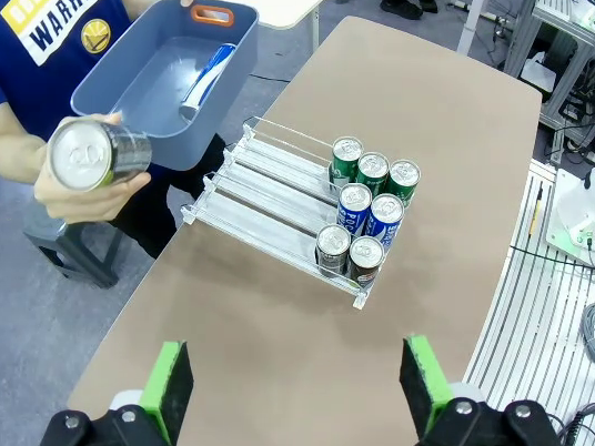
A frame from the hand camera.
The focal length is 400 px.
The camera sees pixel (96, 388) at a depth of 0.623 metres.
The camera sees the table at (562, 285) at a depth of 0.809 metres.
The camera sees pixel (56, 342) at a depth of 1.505 metres.
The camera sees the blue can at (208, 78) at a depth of 0.550 metres.
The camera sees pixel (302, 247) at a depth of 0.726 metres.
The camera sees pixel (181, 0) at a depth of 0.593 metres.
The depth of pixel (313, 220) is 0.749 metres.
